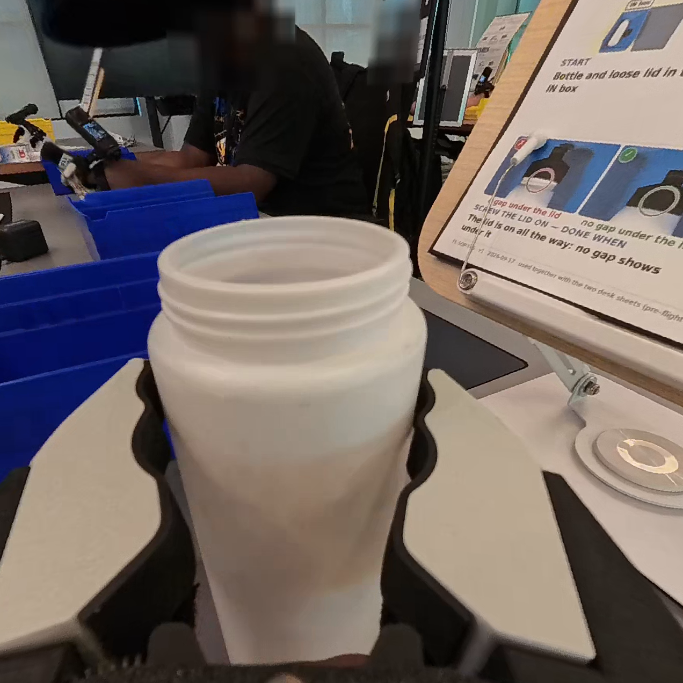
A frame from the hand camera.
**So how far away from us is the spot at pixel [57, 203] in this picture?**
126.3 centimeters

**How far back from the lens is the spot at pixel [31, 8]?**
383.0 centimeters

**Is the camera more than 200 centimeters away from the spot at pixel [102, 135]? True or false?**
false

